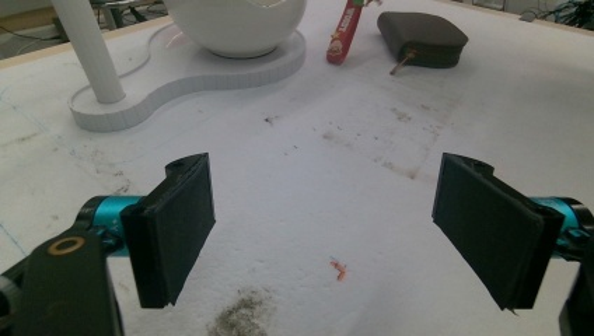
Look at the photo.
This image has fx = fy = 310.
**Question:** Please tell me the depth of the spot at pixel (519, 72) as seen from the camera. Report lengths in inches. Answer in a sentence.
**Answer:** The estimated depth of the spot at pixel (519, 72) from the camera is 14.0 in.

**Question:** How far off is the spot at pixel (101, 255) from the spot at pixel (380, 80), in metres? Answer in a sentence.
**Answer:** The distance of the spot at pixel (380, 80) from the spot at pixel (101, 255) is about 0.305 m.

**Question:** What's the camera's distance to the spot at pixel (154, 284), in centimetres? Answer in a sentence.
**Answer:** Seen from the camera, the spot at pixel (154, 284) lies at a depth of 7.2 cm.

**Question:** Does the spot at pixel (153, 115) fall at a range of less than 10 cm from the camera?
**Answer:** No

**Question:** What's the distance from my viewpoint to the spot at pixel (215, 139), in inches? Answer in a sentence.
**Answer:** The range from the camera to the spot at pixel (215, 139) is 9.0 in.

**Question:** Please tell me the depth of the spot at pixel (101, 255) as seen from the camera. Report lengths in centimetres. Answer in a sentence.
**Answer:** The distance between the lens and the spot at pixel (101, 255) is 6.1 cm.

